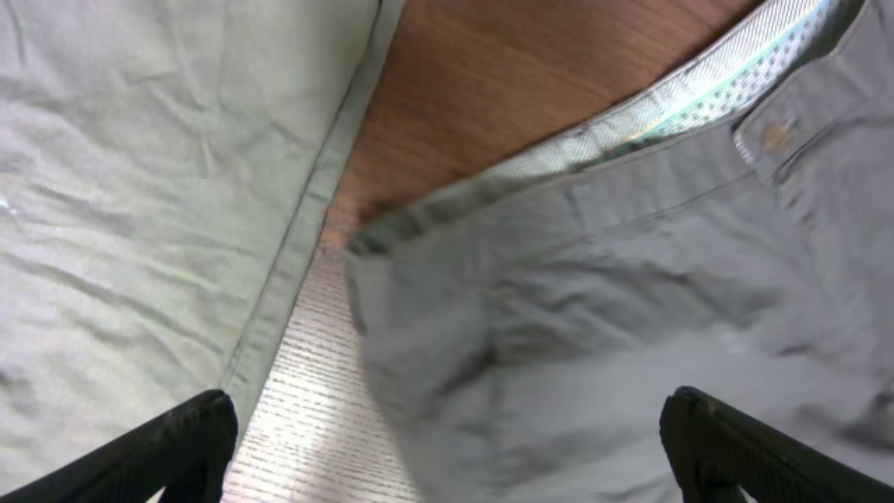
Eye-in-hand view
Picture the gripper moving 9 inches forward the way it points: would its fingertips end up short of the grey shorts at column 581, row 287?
nope
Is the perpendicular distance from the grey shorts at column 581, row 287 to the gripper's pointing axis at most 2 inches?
nope
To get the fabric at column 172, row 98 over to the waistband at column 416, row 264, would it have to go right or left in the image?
right
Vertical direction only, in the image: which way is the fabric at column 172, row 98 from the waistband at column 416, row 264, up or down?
up
